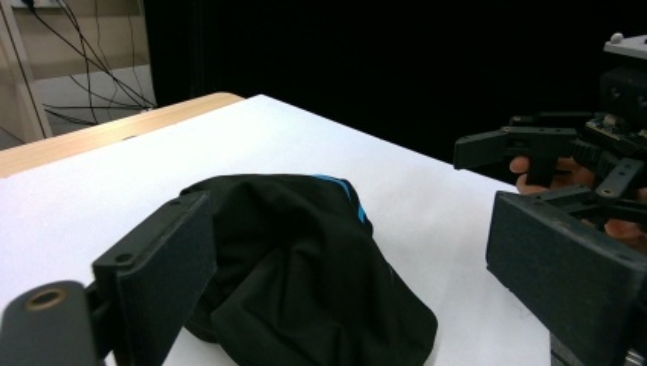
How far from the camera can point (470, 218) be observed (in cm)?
39.3

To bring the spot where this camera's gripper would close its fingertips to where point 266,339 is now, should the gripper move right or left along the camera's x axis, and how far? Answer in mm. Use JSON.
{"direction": "left", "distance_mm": 40}

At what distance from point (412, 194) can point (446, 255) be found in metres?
0.105

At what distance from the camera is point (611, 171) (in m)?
0.207

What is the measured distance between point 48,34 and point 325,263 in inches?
65.28

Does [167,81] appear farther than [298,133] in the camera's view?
Yes

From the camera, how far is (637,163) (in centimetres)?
19.7

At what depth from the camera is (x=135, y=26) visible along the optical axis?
147.3 centimetres

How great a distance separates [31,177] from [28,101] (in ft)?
4.597

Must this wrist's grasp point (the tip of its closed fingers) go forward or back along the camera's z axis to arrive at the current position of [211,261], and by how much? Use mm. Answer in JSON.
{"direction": "back", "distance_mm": 27}

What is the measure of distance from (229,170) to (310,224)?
0.232m

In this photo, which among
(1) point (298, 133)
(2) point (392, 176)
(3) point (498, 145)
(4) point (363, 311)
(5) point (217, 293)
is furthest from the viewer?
(1) point (298, 133)

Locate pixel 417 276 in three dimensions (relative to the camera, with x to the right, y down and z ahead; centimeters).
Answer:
(8.7, 8.7, 30.7)

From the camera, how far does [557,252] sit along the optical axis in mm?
68

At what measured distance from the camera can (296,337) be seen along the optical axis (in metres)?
0.189

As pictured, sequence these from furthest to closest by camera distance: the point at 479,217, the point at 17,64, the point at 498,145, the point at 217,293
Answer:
the point at 17,64, the point at 479,217, the point at 498,145, the point at 217,293

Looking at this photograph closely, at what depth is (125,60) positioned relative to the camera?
151.1 cm

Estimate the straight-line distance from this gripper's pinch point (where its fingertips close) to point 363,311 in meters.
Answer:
0.111

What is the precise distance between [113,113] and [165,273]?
191.0 centimetres

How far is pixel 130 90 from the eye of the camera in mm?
1588

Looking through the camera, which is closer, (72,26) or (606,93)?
(606,93)

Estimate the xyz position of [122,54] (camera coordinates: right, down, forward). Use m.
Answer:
(-0.910, -0.586, 1.489)

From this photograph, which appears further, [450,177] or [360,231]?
[450,177]

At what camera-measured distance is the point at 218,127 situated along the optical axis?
0.506 meters

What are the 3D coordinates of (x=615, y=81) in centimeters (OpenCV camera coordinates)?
(18.6, -6.5, 21.0)

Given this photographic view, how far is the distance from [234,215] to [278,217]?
0.099ft

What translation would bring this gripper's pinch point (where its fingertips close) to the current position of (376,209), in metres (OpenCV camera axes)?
(0.052, 0.023, 0.273)
